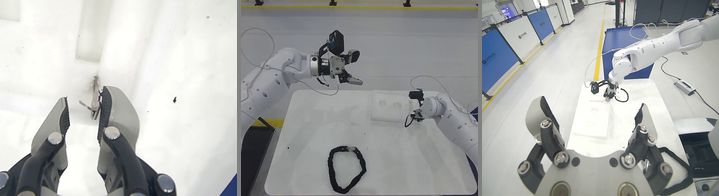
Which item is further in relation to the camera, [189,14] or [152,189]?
[189,14]

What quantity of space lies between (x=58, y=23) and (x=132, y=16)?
73mm

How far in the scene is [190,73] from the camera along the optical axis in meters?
0.186

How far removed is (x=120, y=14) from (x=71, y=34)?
51mm

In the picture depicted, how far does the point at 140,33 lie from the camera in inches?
6.14

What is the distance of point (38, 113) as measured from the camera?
0.582 ft

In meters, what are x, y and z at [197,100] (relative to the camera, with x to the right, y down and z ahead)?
(0.095, 0.003, 0.202)

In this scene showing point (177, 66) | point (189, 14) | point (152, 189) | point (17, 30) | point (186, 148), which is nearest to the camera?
point (152, 189)

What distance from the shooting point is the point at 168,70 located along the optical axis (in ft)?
0.592

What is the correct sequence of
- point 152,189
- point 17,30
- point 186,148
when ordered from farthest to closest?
point 186,148, point 17,30, point 152,189

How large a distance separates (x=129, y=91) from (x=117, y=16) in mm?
81

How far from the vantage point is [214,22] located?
165 mm

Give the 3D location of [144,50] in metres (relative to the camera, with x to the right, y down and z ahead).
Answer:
(0.025, -0.049, 0.164)

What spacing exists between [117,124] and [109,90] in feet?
0.092

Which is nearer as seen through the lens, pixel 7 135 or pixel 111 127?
pixel 111 127

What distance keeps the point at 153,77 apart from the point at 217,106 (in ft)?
0.319

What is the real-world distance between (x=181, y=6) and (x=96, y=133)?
171 mm

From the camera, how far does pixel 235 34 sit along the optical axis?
174 mm

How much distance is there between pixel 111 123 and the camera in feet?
0.316

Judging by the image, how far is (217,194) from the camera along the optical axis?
30.0cm

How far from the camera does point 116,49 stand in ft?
0.521

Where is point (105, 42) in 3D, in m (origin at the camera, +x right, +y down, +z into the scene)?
(-0.014, -0.056, 0.154)

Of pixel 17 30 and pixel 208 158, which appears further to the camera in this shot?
pixel 208 158
